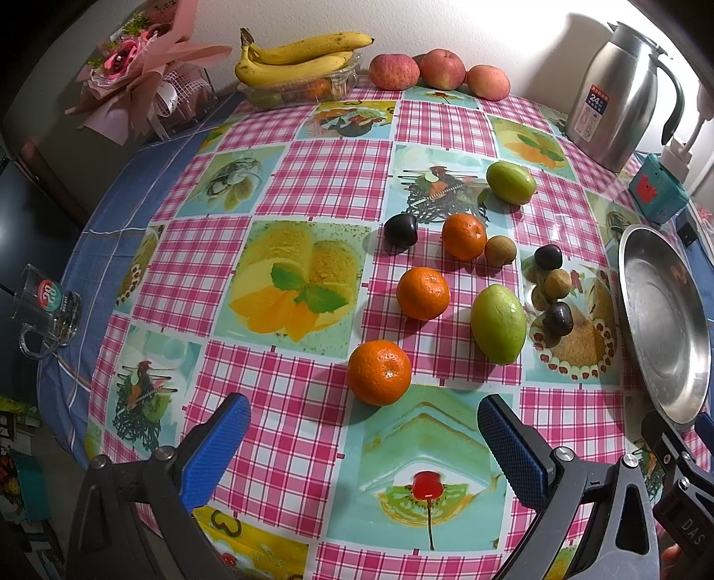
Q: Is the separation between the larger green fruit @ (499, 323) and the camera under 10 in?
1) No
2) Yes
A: 2
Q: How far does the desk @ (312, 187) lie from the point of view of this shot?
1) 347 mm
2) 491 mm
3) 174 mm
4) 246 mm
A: 4
